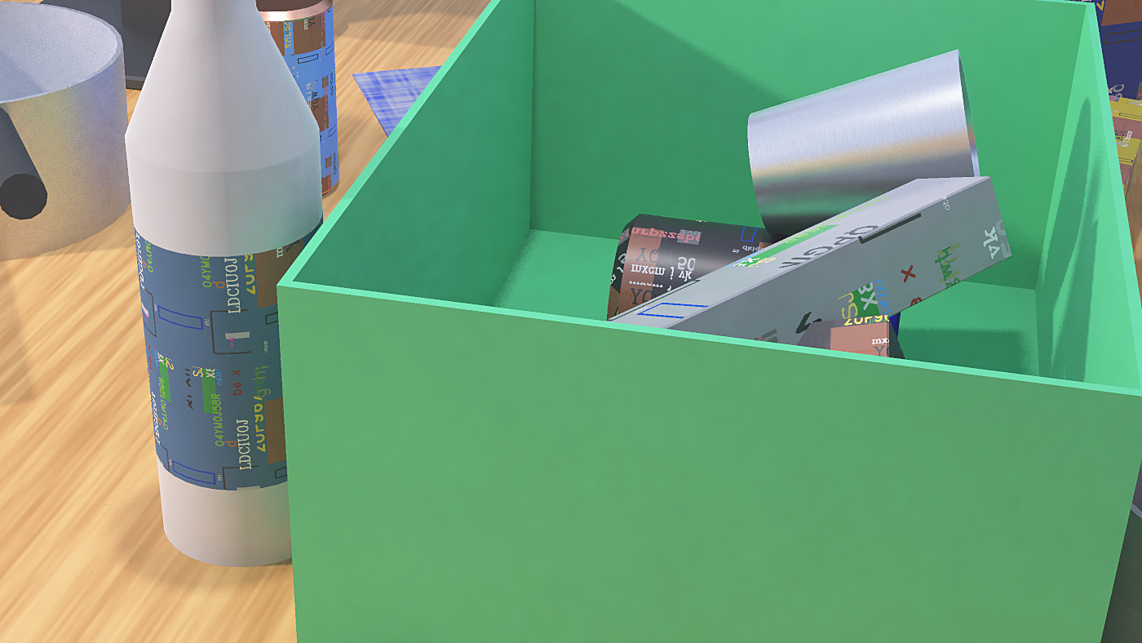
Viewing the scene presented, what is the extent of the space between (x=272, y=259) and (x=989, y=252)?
29.4cm

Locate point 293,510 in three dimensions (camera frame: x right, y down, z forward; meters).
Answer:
(-0.105, 0.072, 0.674)

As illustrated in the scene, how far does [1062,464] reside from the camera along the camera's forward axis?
597mm

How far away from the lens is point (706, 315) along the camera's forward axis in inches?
26.44

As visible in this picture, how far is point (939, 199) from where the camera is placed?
2.377 feet

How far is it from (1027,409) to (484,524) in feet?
0.66

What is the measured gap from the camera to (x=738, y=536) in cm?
63.8

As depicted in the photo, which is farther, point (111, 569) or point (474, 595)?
point (111, 569)

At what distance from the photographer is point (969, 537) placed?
2.027 ft

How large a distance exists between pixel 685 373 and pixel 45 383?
41.3 centimetres

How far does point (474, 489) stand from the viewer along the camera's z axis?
0.65m

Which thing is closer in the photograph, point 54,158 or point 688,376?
point 688,376

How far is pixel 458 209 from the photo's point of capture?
2.838ft

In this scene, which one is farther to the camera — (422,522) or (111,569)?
(111,569)

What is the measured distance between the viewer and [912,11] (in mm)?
938

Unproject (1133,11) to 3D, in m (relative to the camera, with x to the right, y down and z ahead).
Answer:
(0.367, -0.202, 1.160)

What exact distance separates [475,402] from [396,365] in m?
0.03

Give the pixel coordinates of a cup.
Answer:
(860,142)
